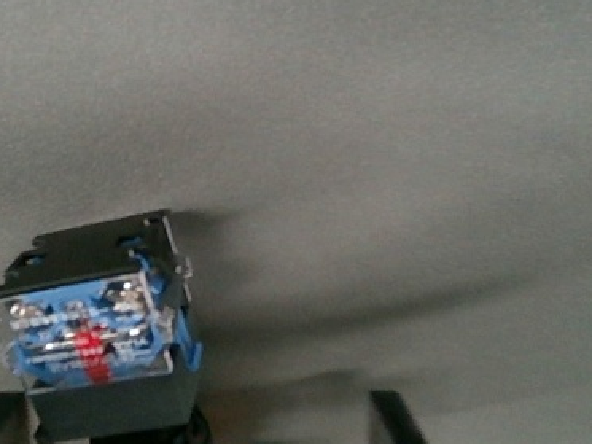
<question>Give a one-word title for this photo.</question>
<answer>Component</answer>
<question>Give the depth of the point at pixel (105, 349) relative to the camera. Give it in millimeters.</question>
<answer>125mm</answer>
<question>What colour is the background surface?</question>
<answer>The background surface is grey.</answer>
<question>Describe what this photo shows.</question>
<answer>A small black and blue device with a clear cover and metal screws sits at the lower left against a plain grey surface. It has a red marking on its front and casts soft shadows to its right. Dark parts, probably the gripper's fingers, show along the bottom edge.</answer>
